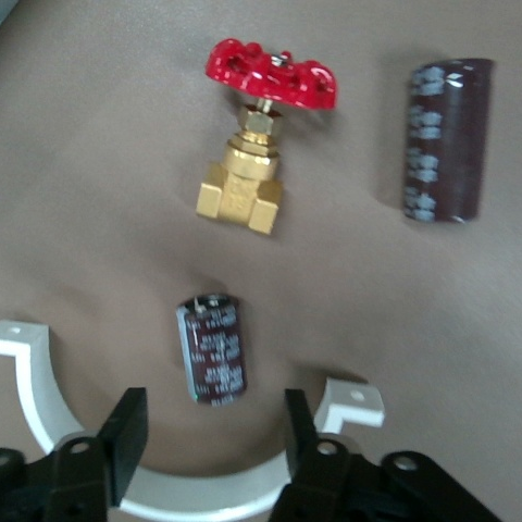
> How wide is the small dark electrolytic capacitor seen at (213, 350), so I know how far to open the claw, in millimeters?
29 mm
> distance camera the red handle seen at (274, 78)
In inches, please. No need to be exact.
6 in
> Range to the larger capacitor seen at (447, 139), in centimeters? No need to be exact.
16 cm
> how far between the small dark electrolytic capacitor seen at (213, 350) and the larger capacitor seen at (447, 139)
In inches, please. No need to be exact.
5 in
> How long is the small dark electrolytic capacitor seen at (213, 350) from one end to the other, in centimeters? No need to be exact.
5 cm
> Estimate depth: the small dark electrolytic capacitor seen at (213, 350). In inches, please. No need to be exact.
8 in
